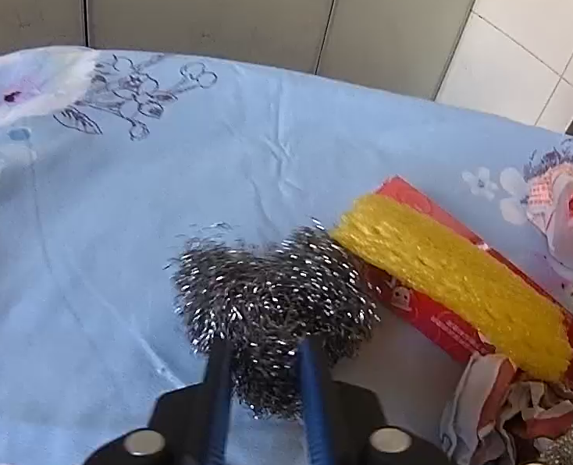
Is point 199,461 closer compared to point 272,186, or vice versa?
point 199,461

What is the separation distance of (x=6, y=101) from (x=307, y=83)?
0.164 meters

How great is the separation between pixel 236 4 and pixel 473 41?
55.8 centimetres

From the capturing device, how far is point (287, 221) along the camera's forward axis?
0.679 ft

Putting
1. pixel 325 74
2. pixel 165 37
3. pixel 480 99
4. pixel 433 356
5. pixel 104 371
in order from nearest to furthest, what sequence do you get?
pixel 104 371, pixel 433 356, pixel 165 37, pixel 325 74, pixel 480 99

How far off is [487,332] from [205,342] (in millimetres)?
80

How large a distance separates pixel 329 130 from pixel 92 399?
0.176 meters

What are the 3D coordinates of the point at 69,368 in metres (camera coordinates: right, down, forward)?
(-0.072, 0.046, 0.145)

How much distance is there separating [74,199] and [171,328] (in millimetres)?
73

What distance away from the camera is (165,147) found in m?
0.220

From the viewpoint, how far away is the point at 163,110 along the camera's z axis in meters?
0.230

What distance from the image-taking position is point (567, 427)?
10.7 centimetres

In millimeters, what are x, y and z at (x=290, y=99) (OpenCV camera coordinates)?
(3, -71, 252)

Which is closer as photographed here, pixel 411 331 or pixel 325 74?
pixel 411 331

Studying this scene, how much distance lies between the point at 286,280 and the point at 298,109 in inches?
5.44

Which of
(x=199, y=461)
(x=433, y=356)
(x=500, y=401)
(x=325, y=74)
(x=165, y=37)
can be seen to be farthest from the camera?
(x=325, y=74)

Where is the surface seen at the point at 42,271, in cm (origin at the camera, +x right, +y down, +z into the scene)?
(-9.2, 1.5, 16.6)

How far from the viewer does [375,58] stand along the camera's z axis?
0.865 meters

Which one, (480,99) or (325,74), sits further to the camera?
(480,99)

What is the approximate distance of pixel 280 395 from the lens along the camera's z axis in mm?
130

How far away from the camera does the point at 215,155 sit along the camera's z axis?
0.223 m

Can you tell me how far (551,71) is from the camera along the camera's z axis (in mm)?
788

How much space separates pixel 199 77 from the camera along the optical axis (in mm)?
243
